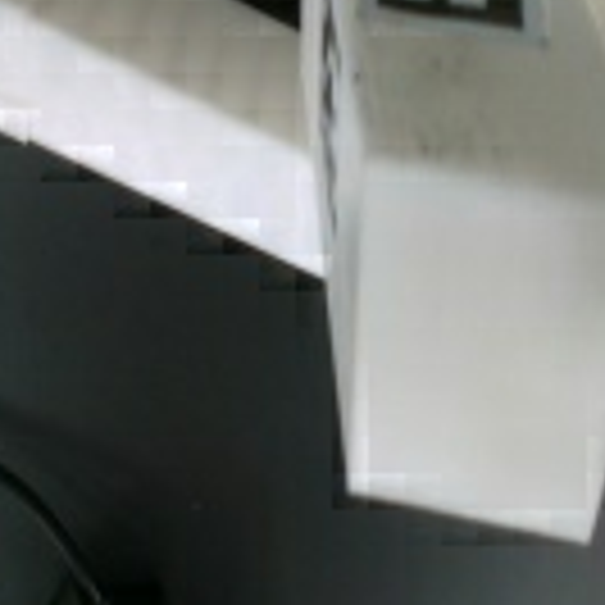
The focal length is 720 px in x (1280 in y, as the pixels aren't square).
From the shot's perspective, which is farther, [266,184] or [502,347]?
[266,184]

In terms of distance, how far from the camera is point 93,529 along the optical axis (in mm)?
290

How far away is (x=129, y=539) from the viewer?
0.289 metres

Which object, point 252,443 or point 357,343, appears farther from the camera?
point 252,443

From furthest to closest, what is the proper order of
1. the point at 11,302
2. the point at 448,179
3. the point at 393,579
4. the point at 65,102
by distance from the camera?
the point at 393,579
the point at 11,302
the point at 65,102
the point at 448,179

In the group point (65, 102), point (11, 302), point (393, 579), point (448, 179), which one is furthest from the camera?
point (393, 579)

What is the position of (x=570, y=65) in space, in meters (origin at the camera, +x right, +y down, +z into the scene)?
(0.034, -0.017, 0.089)

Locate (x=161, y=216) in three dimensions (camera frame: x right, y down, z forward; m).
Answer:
(-0.044, -0.015, 0.225)

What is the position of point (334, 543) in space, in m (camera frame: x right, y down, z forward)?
(0.012, 0.051, 0.273)

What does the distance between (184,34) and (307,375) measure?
8.7 cm

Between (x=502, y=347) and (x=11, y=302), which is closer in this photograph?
(x=502, y=347)

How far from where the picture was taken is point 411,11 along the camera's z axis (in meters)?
0.094

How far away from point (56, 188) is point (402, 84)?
16.5cm

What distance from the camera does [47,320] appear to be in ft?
0.817

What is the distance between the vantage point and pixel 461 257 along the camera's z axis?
84 millimetres

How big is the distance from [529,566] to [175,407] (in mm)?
133

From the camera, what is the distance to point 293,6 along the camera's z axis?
0.191m

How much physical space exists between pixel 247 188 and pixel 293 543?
0.397ft

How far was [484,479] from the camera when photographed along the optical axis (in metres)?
0.098

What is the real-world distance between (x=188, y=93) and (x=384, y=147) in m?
0.096

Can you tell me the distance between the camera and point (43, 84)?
6.86 inches

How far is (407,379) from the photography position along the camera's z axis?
93 millimetres
